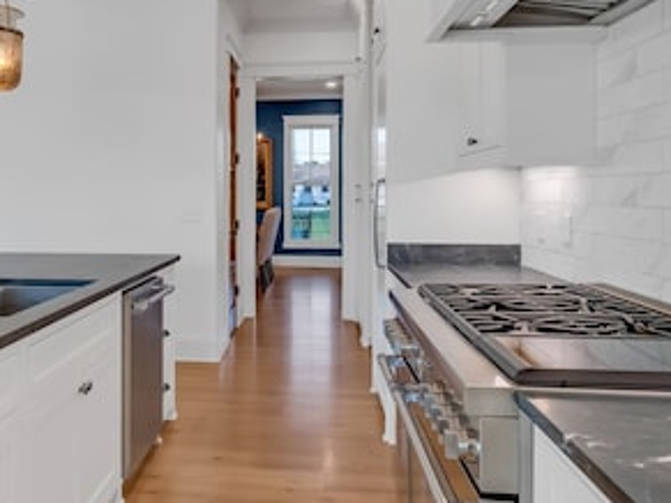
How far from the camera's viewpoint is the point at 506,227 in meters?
3.22

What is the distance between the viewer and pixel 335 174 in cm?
1077

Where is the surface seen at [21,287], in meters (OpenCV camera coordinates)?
(-1.20, 0.14, 2.43)

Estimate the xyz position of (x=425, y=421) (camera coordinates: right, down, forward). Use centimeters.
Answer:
(20, 40, 170)

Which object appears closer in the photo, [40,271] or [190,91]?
[40,271]

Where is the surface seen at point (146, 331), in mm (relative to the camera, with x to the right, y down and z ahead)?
(-795, 329, 2754)

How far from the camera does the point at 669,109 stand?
6.31ft

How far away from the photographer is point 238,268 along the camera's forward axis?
5950 millimetres

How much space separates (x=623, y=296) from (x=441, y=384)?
2.70ft

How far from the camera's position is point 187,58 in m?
4.62

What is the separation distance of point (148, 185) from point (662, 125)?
139 inches

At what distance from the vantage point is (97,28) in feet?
15.1

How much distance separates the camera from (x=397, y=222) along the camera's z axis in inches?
129

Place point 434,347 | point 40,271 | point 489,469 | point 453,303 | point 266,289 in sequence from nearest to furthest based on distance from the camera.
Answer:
point 489,469
point 434,347
point 453,303
point 40,271
point 266,289

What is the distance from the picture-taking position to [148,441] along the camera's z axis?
9.38 ft

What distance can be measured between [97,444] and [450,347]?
136 centimetres

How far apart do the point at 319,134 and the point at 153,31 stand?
6.12m

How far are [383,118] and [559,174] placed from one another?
3.41 feet

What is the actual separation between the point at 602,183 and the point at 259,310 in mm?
4812

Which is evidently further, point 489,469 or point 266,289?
point 266,289

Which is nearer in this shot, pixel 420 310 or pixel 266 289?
pixel 420 310

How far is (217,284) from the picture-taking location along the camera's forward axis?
15.7ft

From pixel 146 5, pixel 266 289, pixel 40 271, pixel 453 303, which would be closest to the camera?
pixel 453 303
